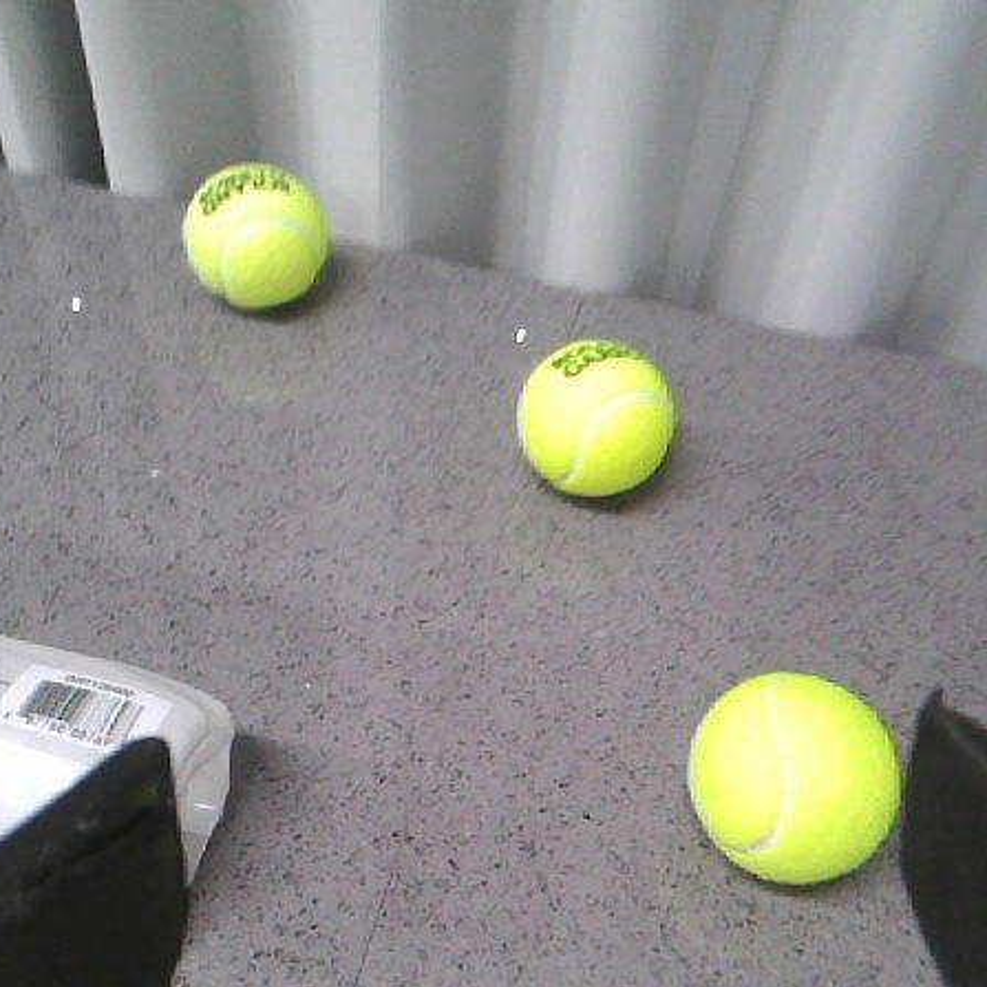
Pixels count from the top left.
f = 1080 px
Q1. tcp to the tennis ball located at <791, 762> along the approach axis, how far
A. 0.19 m
B. 0.36 m
A1. A. 0.19 m

Q2. How far must the arm move sideways so the gripper is aligned with the tennis ball located at <791, 762>?
A. 0.08 m to the right
B. 0.08 m to the left
A2. A. 0.08 m to the right

